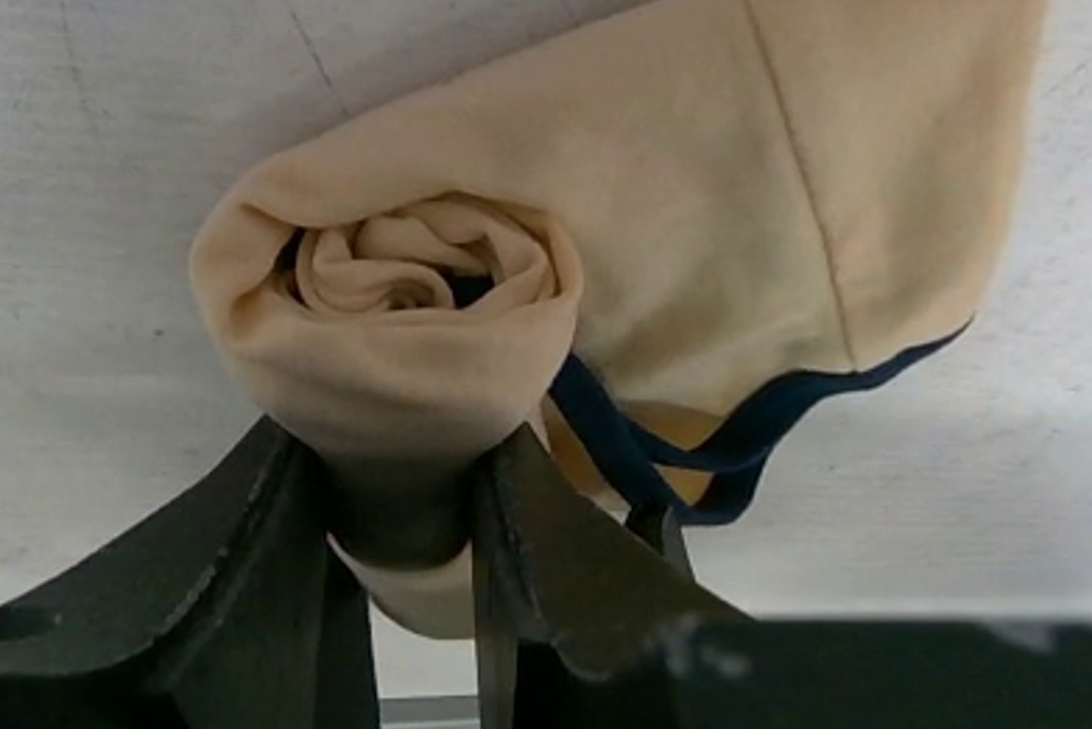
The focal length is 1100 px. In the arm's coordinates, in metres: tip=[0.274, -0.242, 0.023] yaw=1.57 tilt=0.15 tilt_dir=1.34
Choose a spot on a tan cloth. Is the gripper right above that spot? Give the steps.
Tan cloth: pixel (738, 182)
Going straight down, the gripper lands at: (407, 404)
Gap right in the image ~ 0.039 m
Gap up in the image ~ 0.038 m
Image right, in the arm's axes = (cos(yaw), sin(yaw)) = (cos(1.57), sin(1.57)) = (0.001, 1.000)
Image up, in the arm's axes = (-sin(yaw), cos(yaw)) = (-1.000, 0.001)
Move = gap right * image right + gap up * image up = 0.039 * (0.001, 1.000) + 0.038 * (-1.000, 0.001) = (-0.038, 0.039) m
Target = tip + move = (0.274, -0.242) + (-0.038, 0.039) = (0.236, -0.203) m
Distance to move = sqrt((-0.038)**2 + 0.039**2) = 0.054 m
Lined up (within 0.02 m)? 0.054 >= 0.02, so no
